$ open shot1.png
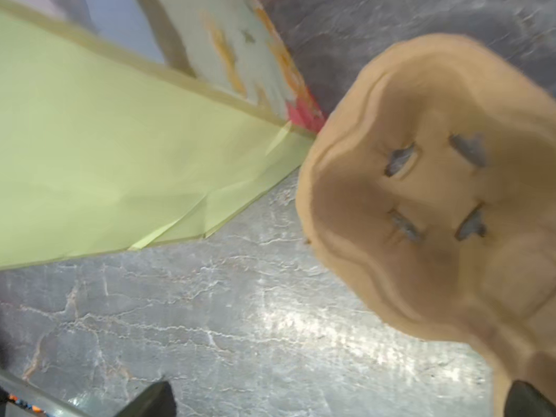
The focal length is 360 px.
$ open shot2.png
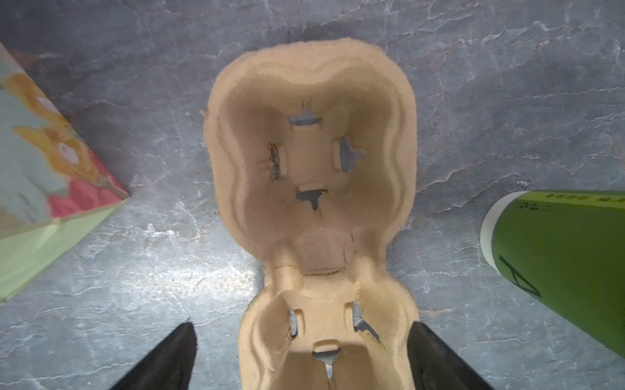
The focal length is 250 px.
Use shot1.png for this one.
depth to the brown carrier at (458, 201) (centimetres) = 17
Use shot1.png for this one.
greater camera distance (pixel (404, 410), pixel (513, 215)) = pixel (404, 410)
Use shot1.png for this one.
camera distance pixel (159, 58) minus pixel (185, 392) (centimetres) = -17
